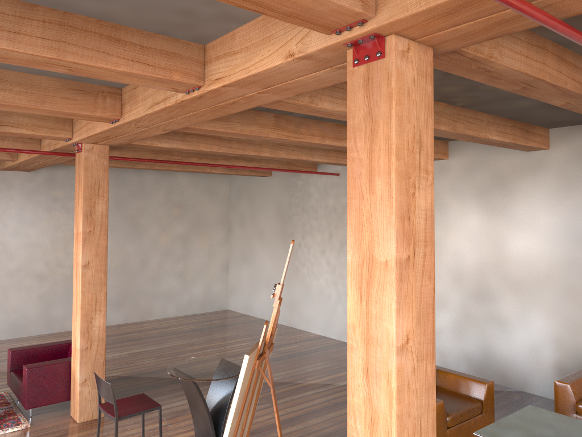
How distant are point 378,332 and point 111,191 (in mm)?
9256

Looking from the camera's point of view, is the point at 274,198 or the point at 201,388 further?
the point at 274,198

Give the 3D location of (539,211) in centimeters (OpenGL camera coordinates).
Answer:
(319, -21, -647)

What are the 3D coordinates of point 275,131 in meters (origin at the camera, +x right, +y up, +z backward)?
(-0.16, 0.69, -5.49)

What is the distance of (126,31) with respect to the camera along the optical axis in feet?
9.70

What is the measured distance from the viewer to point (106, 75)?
304 centimetres

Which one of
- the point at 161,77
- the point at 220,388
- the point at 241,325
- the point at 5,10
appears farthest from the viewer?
the point at 241,325

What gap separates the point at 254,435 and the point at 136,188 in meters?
6.84

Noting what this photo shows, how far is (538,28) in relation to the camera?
9.73 ft

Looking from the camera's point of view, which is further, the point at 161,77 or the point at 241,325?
the point at 241,325

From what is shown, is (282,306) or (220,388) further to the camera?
(282,306)

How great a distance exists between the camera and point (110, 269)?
10.4 metres

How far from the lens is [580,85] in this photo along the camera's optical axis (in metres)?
3.44

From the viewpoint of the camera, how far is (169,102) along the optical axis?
12.1ft

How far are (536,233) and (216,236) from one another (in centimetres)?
744

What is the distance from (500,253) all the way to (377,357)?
17.2 ft

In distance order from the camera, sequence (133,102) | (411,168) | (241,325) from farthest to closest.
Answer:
(241,325) → (133,102) → (411,168)

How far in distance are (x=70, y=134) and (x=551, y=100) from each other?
4.71 m

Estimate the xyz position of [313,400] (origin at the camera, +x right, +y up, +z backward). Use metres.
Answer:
(0.28, -2.53, -6.20)

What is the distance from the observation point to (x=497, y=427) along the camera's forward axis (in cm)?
410

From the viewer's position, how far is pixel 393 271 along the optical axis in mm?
2169

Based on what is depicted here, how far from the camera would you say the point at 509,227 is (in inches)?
266

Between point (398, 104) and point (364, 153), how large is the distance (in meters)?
0.27
